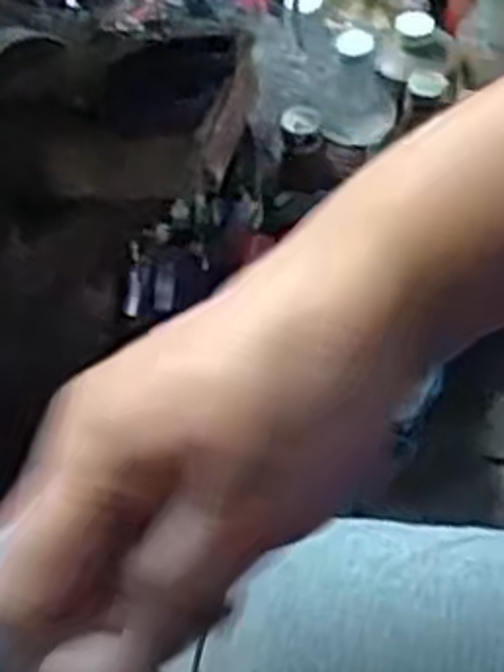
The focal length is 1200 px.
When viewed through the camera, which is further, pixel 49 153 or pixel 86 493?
pixel 49 153

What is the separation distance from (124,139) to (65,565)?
42.2cm

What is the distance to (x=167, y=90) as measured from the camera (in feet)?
2.15

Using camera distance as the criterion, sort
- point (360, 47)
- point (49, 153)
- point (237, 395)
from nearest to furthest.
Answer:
point (237, 395) → point (49, 153) → point (360, 47)

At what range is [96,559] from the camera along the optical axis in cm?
26.4

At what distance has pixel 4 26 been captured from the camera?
740 millimetres

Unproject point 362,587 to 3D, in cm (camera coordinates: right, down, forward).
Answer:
(3.4, 7.7, 38.0)

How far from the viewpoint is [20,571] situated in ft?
0.87

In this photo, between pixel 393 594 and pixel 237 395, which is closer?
pixel 237 395

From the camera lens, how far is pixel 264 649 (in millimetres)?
373

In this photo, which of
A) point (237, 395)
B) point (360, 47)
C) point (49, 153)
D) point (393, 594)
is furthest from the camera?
point (360, 47)

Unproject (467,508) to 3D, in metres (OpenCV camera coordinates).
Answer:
(0.151, 0.120, 0.850)

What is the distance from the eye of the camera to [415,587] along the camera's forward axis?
1.241 ft

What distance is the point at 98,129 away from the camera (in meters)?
0.66

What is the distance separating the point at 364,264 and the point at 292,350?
0.03m

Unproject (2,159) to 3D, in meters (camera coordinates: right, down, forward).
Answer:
(-0.137, -0.097, 0.656)

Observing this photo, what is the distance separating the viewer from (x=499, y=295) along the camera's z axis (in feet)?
0.93

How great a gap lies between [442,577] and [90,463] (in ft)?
0.51

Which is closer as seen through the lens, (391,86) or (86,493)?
(86,493)

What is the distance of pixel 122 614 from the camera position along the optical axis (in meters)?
0.26

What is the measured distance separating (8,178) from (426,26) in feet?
1.43
